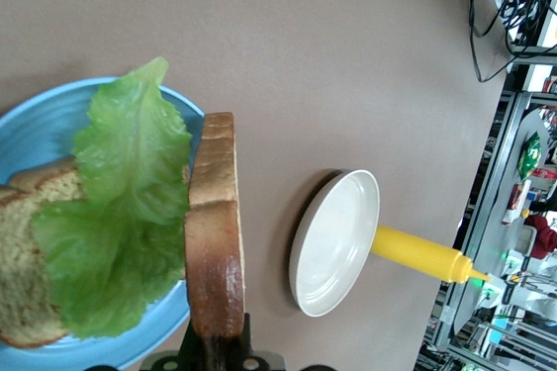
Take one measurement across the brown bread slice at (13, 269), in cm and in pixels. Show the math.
Physical span ≈ 10.0 cm
Endpoints: (6, 344), (23, 171)
Span in pixels = √((23 - 6)² + (344 - 171)²) = 174 px
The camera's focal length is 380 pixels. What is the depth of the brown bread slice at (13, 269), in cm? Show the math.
Depth = focal length × physical span / span in pixels = 380 × 10.0 / 174 = 21.8 cm
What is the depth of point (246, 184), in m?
0.361
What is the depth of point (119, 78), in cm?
20.8
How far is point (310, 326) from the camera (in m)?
0.564
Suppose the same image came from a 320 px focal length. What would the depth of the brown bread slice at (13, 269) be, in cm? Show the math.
Depth = focal length × physical span / span in pixels = 320 × 10.0 / 174 = 18.4 cm
